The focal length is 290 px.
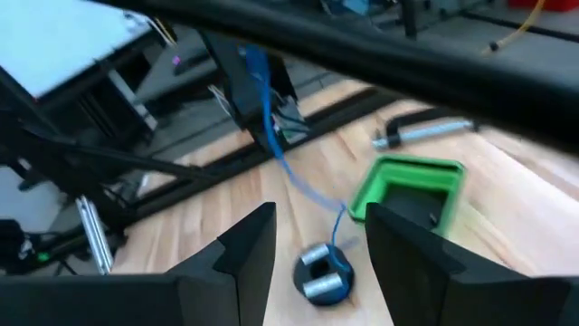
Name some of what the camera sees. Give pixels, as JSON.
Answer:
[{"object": "blue wire", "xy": [280, 154]}]

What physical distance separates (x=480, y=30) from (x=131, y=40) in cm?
295.5

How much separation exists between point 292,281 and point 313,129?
0.313 m

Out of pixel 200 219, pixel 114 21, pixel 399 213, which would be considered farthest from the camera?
pixel 114 21

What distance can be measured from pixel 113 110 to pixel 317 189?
9.009ft

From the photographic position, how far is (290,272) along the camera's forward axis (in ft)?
1.274

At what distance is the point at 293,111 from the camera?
2.149 ft

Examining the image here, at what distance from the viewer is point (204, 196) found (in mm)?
593

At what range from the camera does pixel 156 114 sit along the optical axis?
3.113 m

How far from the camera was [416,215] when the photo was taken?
375 mm

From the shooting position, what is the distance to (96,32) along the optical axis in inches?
91.46

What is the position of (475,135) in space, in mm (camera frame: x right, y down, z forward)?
(276, -44, 442)

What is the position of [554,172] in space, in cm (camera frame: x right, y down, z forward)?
(31.6, 1.1, 35.1)

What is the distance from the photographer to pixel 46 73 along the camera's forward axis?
80.94 inches

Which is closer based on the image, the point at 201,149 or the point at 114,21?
the point at 201,149

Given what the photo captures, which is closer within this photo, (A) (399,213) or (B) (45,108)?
(A) (399,213)

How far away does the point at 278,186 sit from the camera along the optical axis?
53.0 centimetres

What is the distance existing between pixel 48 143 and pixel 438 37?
2774 mm
